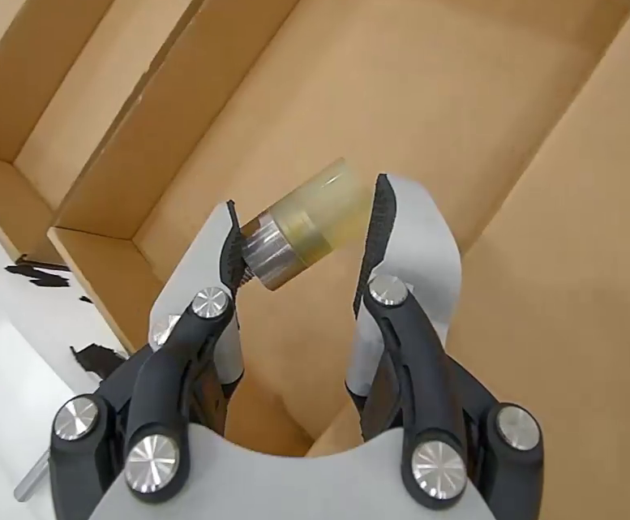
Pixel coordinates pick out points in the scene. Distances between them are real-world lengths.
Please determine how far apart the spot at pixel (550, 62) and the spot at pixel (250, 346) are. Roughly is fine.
10 inches
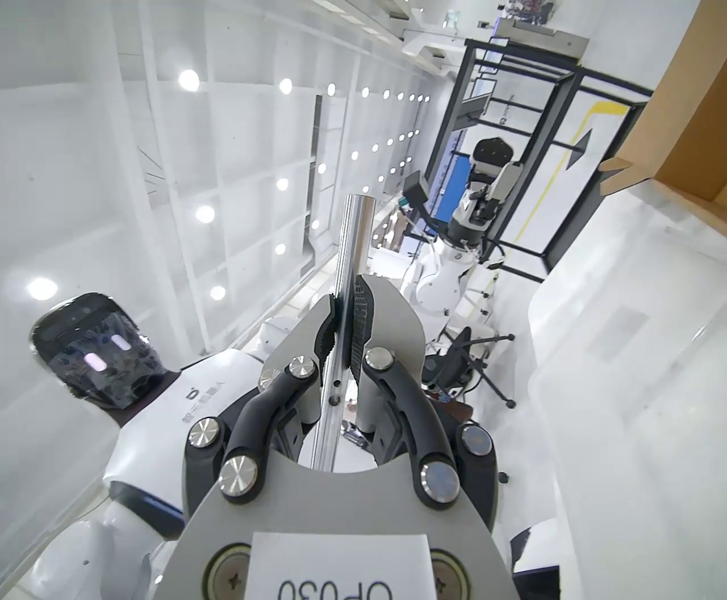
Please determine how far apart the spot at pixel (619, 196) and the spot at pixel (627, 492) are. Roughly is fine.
17 inches
